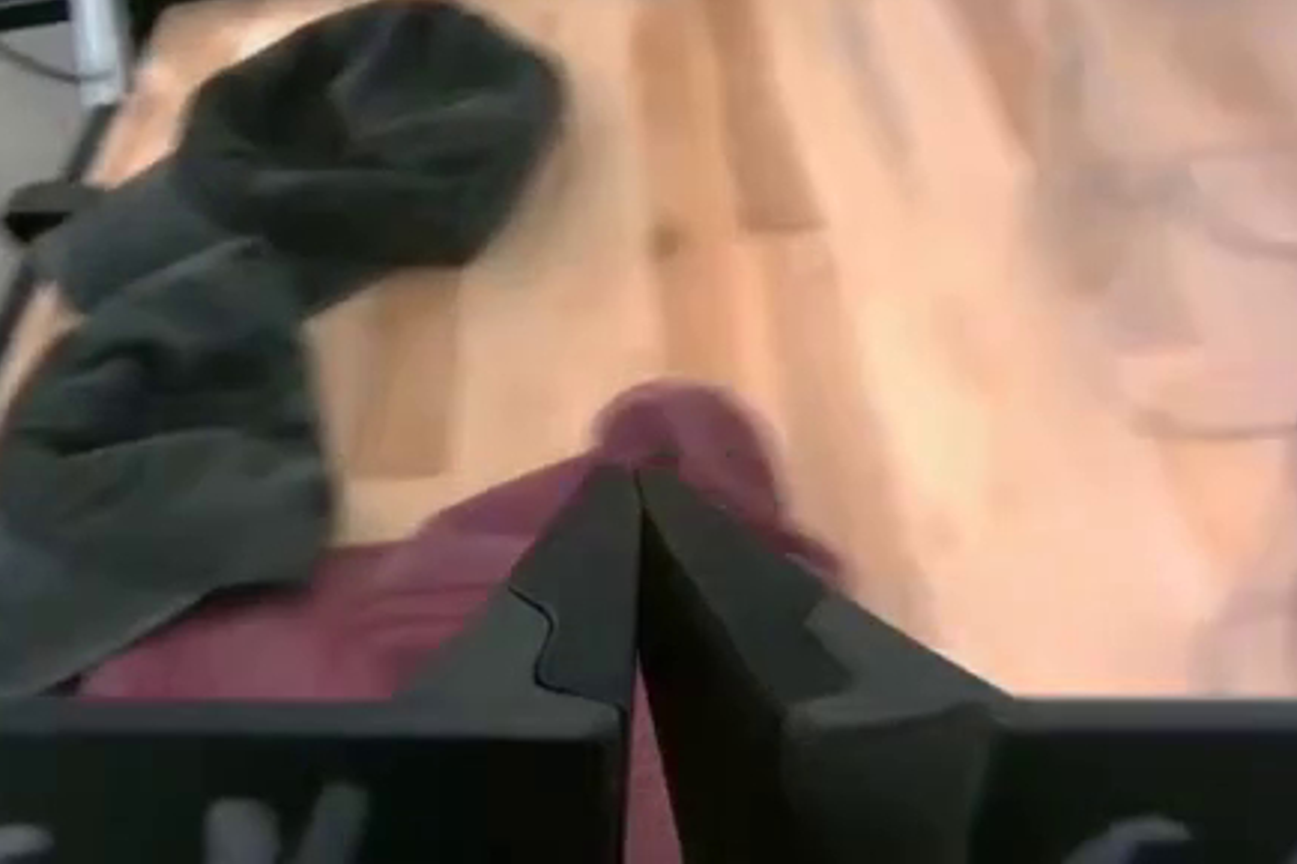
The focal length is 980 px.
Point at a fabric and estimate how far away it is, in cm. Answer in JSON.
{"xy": [366, 136], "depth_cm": 47.7}
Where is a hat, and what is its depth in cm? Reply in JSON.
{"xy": [147, 503], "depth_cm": 31.1}
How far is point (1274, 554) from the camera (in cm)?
31.9
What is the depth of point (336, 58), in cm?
53.8
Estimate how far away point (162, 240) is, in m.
0.469
